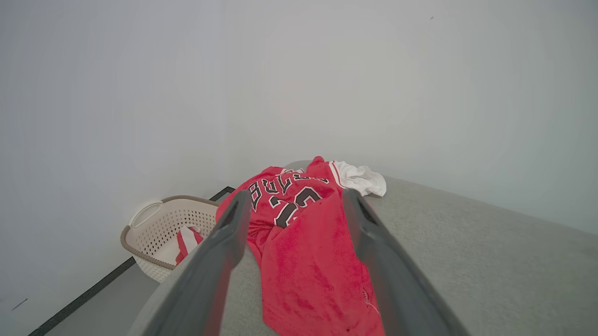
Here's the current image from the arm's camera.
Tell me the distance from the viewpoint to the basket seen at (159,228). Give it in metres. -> about 0.726 metres
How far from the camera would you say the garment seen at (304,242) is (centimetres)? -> about 27.7 centimetres
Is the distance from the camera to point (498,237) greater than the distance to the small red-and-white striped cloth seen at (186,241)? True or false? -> false
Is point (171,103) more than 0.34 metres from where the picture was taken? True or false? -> true
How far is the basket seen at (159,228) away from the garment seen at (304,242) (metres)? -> about 0.647 metres
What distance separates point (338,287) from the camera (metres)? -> about 0.247 metres
